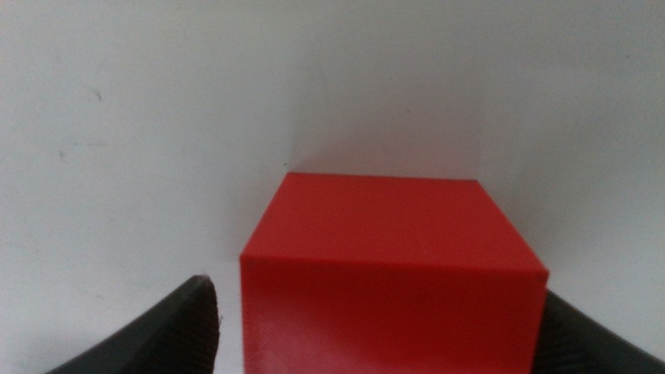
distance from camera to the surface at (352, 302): 9.1 cm
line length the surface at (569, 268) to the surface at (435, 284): 7.2 cm
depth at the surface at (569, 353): 8.7 cm
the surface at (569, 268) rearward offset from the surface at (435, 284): 5.0 cm
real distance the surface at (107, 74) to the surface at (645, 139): 14.4 cm
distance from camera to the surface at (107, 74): 12.4 cm
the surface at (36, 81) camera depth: 12.6 cm
